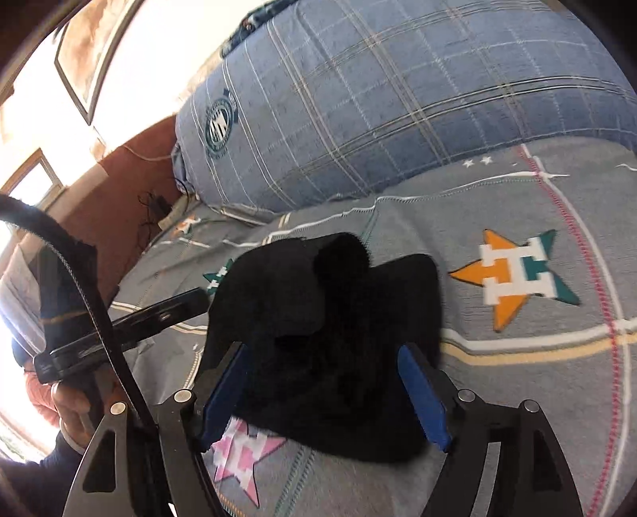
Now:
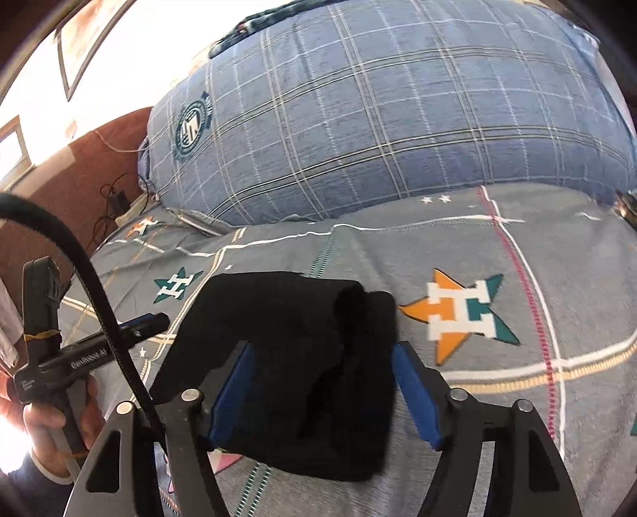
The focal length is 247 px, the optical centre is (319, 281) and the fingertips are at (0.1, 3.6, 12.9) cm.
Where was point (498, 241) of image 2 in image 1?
[546, 196]
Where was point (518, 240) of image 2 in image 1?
[566, 194]
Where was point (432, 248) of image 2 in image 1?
[479, 209]
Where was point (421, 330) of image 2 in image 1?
[477, 295]
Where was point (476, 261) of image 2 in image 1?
[526, 219]
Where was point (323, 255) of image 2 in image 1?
[368, 229]
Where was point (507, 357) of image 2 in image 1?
[568, 319]
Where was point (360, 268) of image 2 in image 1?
[405, 237]
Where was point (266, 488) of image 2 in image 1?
[309, 474]
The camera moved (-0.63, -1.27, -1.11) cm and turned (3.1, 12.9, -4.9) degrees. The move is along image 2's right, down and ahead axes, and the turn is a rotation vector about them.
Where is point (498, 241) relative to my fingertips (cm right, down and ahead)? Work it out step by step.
In image 1: (546, 196)
Lens distortion: too large to triangulate
Depth ≈ 21.6 cm
Right of the camera ≈ 19.7 cm
Down from the camera ≈ -4.5 cm
From the fingertips = (right, down, depth) − fingertips = (19.7, -4.5, 21.6) − (0.1, 3.6, 12.9) = (19.6, -8.1, 8.7) cm
Between the fingers? no
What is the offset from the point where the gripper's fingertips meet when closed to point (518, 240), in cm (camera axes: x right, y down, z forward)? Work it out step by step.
In image 1: (566, 194)
Lens distortion: too large to triangulate
Depth ≈ 20.5 cm
Right of the camera ≈ 22.1 cm
Down from the camera ≈ -4.6 cm
From the fingertips = (right, down, depth) − fingertips = (22.1, -4.6, 20.5) − (0.1, 3.6, 12.9) = (22.0, -8.2, 7.6) cm
Between the fingers? no
